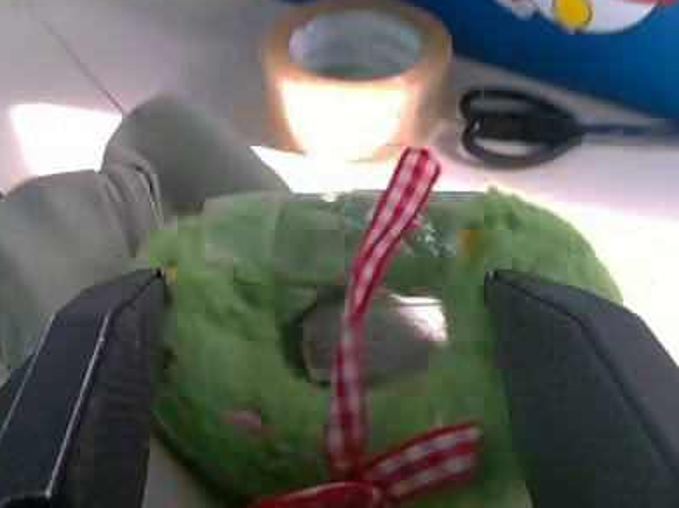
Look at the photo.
Where in the image do you see the green plush keychain, and how far from the camera (in inches)?
column 279, row 345, 4.1 inches
